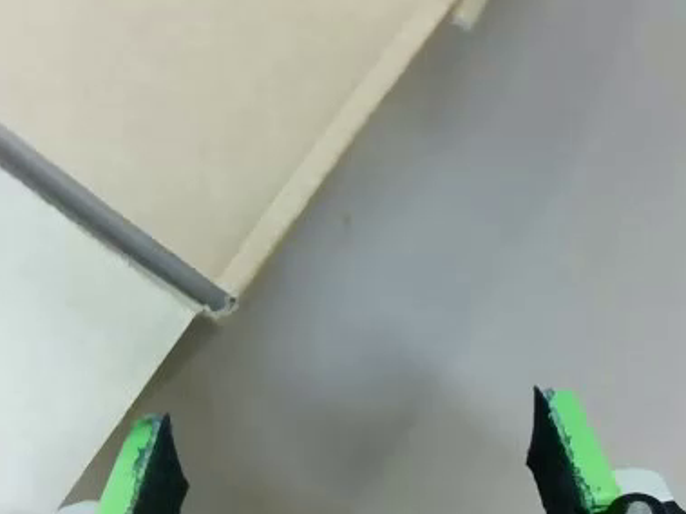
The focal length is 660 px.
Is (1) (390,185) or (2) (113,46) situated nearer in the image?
(2) (113,46)

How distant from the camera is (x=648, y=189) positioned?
11.10 inches

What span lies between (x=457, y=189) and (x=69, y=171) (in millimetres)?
169

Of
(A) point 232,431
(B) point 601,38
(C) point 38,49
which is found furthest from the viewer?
(B) point 601,38

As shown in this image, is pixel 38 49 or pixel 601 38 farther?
pixel 601 38

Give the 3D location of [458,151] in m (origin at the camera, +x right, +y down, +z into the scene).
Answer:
(0.048, -0.044, 0.270)

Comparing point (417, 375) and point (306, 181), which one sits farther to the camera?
point (417, 375)

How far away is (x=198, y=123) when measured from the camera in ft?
0.472

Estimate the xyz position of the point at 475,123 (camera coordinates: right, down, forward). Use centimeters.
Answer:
(5.6, -5.6, 27.3)

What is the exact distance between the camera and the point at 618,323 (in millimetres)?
272

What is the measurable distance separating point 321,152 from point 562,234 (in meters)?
0.158

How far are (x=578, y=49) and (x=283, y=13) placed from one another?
0.188 m

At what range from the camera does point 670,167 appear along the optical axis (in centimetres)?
28.5

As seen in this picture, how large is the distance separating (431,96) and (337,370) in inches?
4.68

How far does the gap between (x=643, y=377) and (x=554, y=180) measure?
9.6 cm

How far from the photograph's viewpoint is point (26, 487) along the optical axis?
0.128 meters

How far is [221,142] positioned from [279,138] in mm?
13

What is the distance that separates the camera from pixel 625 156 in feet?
0.925

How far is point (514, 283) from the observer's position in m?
0.267

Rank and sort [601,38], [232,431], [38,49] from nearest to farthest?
[38,49]
[232,431]
[601,38]

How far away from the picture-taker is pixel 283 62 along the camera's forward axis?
14.9 centimetres

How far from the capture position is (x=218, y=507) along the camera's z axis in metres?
0.239

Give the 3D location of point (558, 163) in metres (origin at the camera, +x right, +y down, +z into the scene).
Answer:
(0.094, -0.041, 0.276)
